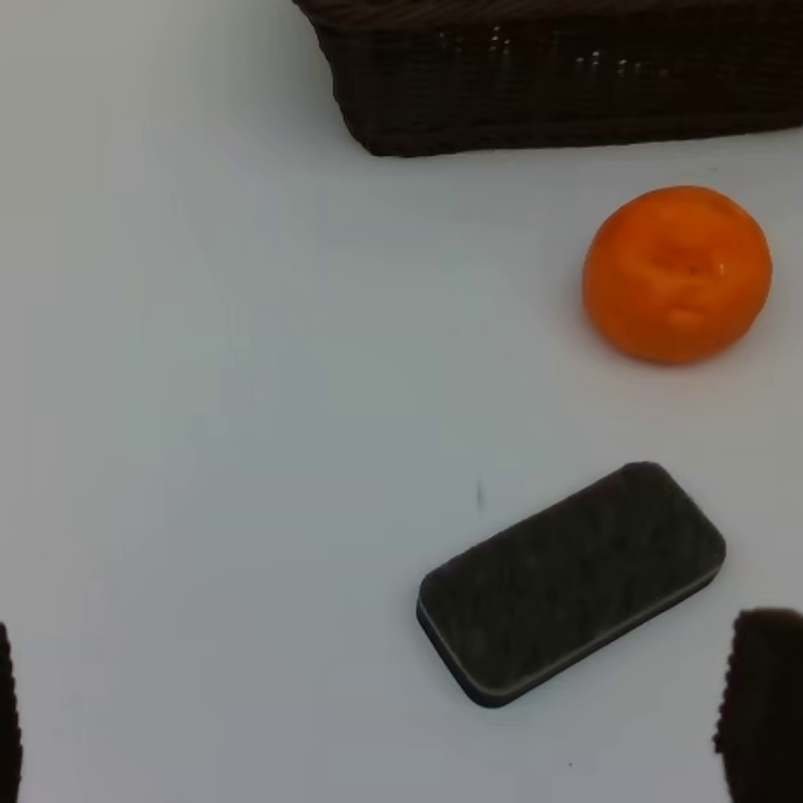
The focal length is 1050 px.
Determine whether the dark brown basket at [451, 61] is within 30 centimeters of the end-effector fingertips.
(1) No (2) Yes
1
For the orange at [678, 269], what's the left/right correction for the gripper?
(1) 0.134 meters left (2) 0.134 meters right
2
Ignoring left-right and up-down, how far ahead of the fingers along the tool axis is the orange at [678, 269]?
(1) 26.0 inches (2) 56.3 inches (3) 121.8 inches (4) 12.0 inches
4
